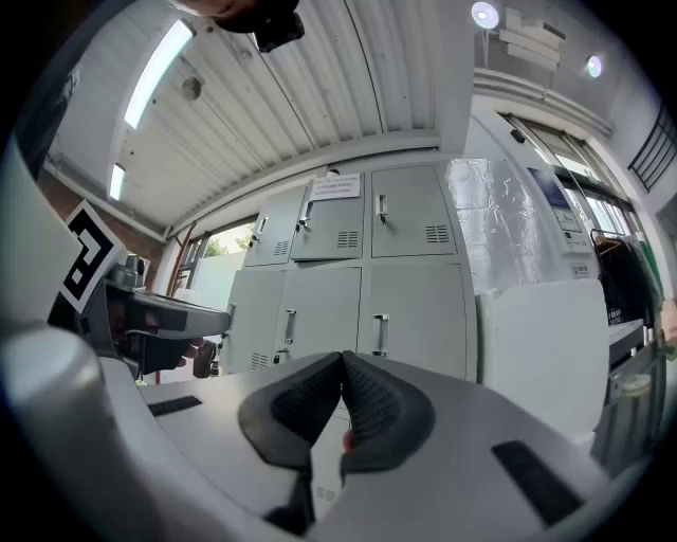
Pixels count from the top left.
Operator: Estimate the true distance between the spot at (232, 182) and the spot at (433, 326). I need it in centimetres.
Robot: ~289.7 cm
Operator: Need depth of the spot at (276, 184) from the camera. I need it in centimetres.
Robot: ~172.8 cm
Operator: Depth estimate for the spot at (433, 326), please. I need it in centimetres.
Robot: ~37.0 cm
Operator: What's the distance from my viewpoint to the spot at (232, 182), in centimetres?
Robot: ~196.0 cm
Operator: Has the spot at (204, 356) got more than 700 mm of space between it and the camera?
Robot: yes
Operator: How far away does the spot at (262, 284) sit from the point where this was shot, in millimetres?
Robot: ~590 mm
